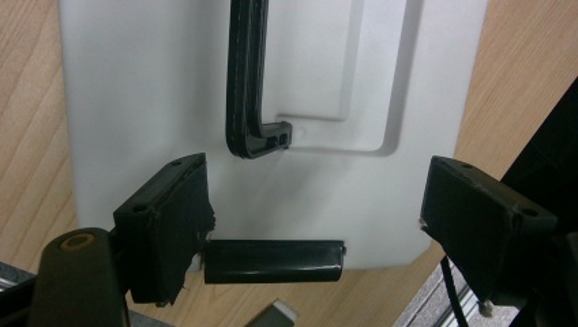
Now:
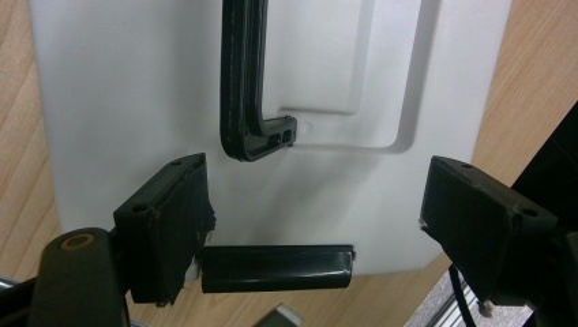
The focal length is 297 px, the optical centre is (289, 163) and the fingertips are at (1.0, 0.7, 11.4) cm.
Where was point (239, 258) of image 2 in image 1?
[239, 251]
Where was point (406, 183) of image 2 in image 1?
[393, 184]
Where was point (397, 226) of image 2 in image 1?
[385, 224]
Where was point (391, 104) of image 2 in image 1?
[378, 112]
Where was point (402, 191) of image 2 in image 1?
[390, 192]
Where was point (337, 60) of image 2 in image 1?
[328, 72]
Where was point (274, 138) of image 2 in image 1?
[272, 140]
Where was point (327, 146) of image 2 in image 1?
[320, 149]
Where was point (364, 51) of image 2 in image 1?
[353, 64]
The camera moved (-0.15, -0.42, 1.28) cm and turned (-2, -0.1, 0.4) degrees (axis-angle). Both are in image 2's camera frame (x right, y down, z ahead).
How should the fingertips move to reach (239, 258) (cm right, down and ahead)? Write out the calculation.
Same point in image 1: (239, 251)
Lens distortion: small
With the camera's turn undone = (239, 251) rotated by (2, 0.1, -0.4) degrees = (241, 240)
Disparity in y = 240 - 258 = -18 px
Pixels from centre = 240 - 163 = 77 px
Depth = (focal length * move down - pixels from centre * move ahead) / disparity = (297 * (-0.42) - 77 * 1.28) / (-18) = (-124.74 - 98.56) / (-18) = -223.3 / (-18) = 12.4 cm
Right of the camera = (x - centre x) * depth / focal length = (239 - 289) * 12.4 / 297 = -2.1 cm
Down from the camera = (y - centre y) * depth / focal length = (258 - 163) * 12.4 / 297 = 4.0 cm
From the fingertips = (right, down, depth) - fingertips = (-2.1, 4.0, 12.4) - (1.0, 0.7, 11.4) = (-3.1, 3.3, 1.0) cm
Is that point where the fingertips would close? no
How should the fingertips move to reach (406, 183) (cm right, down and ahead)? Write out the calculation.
Same point in image 1: (393, 184)
Lens distortion: small, but there's too little parallax to triangulate reliably
Depth: about 13.5 cm
Right of the camera = (x - centre x) * depth / focal length = (406 - 289) * 13.5 / 297 = 5.3 cm
Down from the camera = (y - centre y) * depth / focal length = (183 - 163) * 13.5 / 297 = 0.9 cm
From the fingertips = (right, down, depth) - fingertips = (5.3, 0.9, 13.5) - (1.0, 0.7, 11.4) = (4.3, 0.2, 2.1) cm
Is that point where the fingertips would close? no
